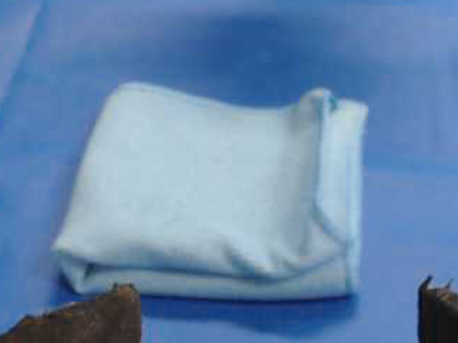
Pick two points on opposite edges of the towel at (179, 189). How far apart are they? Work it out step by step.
Real size ≈ 14.1 cm
Endpoints: (75, 185), (359, 197)
Size in the image = sqrt((359 - 75)^2 + (197 - 185)^2) = 284 px
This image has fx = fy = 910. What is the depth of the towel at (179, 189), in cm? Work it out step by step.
Distance from the camera = focal length * real size / size in the image = 910 * 14.1 / 284 = 45.2 cm
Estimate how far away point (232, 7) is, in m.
0.61
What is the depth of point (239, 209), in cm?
43.9
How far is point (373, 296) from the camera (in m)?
0.42
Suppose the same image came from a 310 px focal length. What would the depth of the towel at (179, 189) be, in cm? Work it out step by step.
Distance from the camera = focal length * real size / size in the image = 310 * 14.1 / 284 = 15.4 cm
